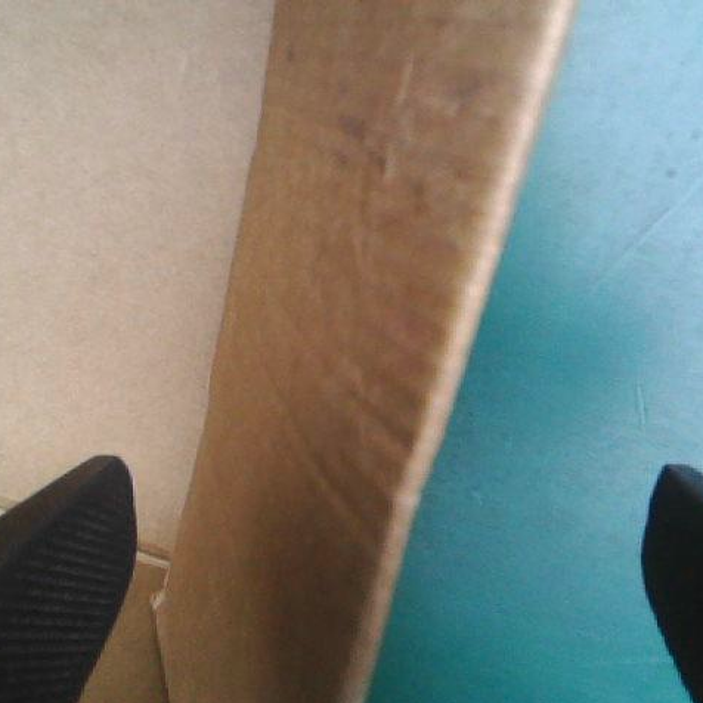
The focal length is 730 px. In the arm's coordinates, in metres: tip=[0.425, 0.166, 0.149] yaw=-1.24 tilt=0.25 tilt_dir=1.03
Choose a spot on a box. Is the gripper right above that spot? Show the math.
Box: pixel (87, 185)
Spot straight below the gripper: (430, 402)
Gap right in the image ≈ -0.089 m
Gap up in the image ≈ 0.053 m
Image right, in the arm's axes = (cos(yaw), sin(yaw)) = (cos(-1.24), sin(-1.24)) = (0.325, -0.946)
Image up, in the arm's axes = (-sin(yaw), cos(yaw)) = (0.946, 0.325)
Move = gap right · image right + gap up · image up = -0.089 · (0.325, -0.946) + 0.053 · (0.946, 0.325) = (0.021, 0.101) m
New position = tip + move = (0.425, 0.166) + (0.021, 0.101) = (0.446, 0.267) m
Length of the move = √(0.021² + 0.101²) = 0.103 m
Lined up (within 0.02 m)? 0.103 ≥ 0.02, so no
